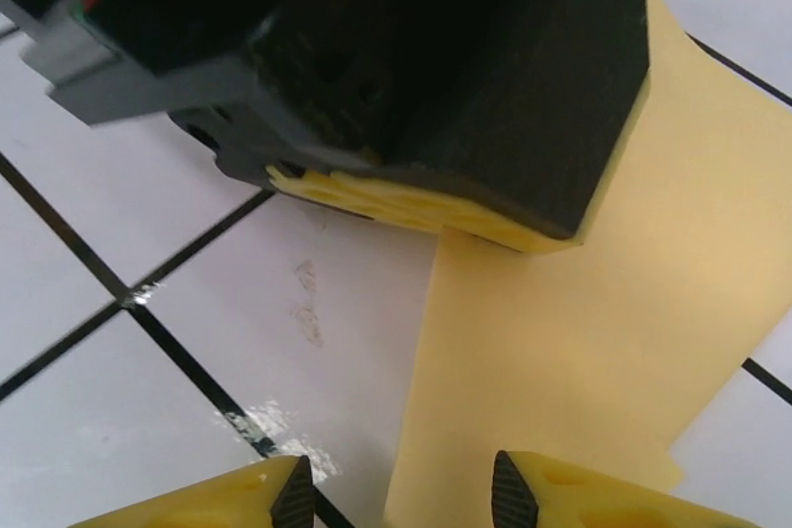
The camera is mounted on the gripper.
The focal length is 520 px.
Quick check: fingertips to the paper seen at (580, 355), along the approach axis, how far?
0.043m
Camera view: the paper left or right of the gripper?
right
